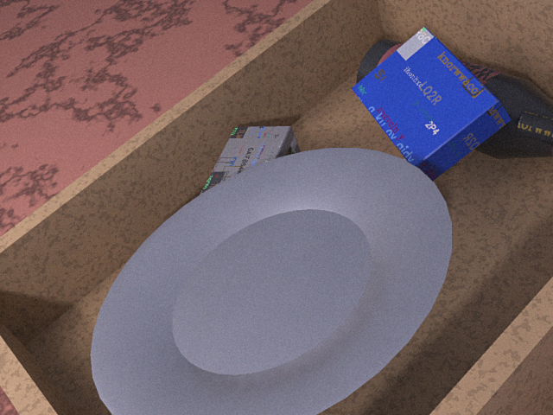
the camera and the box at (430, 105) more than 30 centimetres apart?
Yes
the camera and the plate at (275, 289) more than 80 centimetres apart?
No
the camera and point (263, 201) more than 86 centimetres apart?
No
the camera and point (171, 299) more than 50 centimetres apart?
No
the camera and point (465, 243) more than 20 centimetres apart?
Yes
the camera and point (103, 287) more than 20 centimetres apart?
Yes
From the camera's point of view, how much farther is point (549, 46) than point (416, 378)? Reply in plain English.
It's 8.8 centimetres farther away.
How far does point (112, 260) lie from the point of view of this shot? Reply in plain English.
Roughly 48.8 centimetres from the viewpoint.
